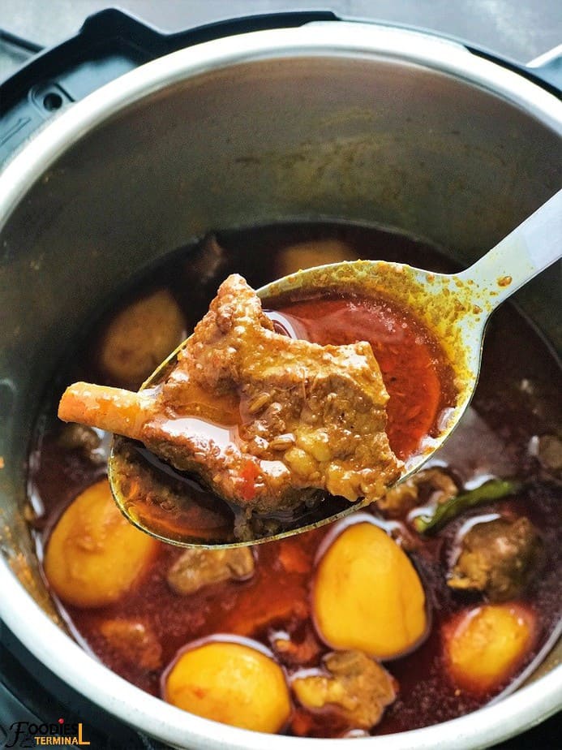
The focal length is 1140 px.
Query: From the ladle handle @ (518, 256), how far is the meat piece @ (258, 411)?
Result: 8.9 cm
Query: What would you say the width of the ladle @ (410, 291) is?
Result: 6.7 cm
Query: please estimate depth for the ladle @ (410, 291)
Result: 34.1 cm
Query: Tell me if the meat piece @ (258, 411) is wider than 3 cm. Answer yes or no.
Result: yes
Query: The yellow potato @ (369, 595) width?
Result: 4.2 cm
